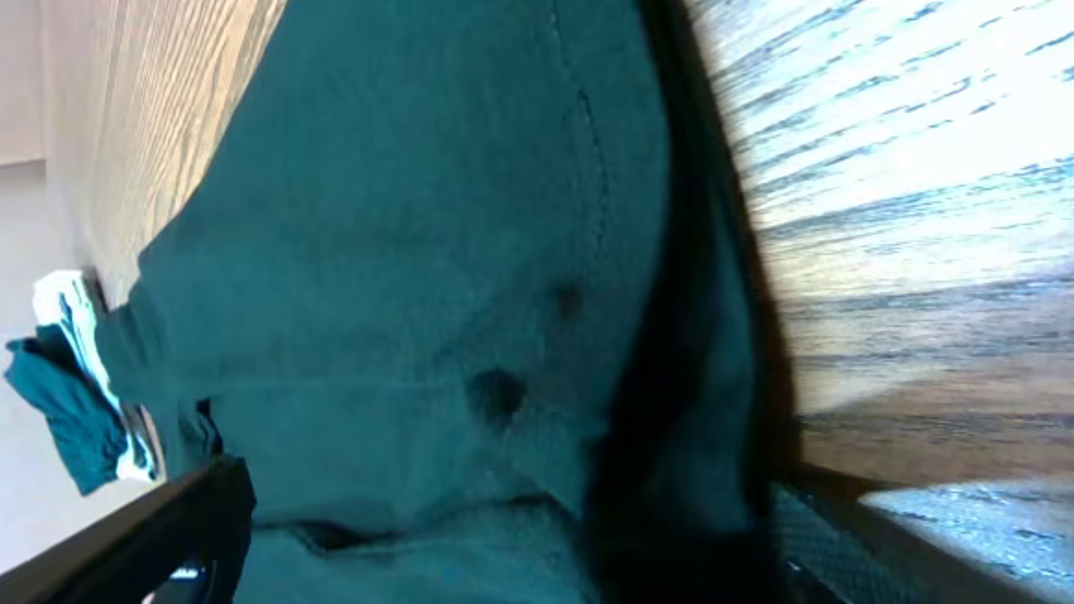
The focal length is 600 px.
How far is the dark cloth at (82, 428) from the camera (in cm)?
75.2
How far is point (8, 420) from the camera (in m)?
0.874
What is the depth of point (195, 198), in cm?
26.4
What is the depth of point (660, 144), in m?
0.087
